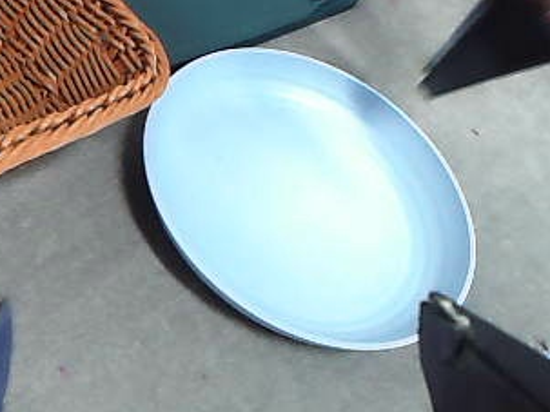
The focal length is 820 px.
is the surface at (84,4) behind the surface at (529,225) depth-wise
no
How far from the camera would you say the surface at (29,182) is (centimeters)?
approx. 40.8 centimeters
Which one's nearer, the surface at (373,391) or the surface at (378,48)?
the surface at (373,391)
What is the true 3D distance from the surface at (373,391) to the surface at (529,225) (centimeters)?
approx. 19.0 centimeters
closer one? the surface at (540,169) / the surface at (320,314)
the surface at (320,314)
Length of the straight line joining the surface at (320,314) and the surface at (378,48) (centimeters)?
approx. 24.4 centimeters
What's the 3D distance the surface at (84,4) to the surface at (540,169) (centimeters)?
approx. 34.5 centimeters
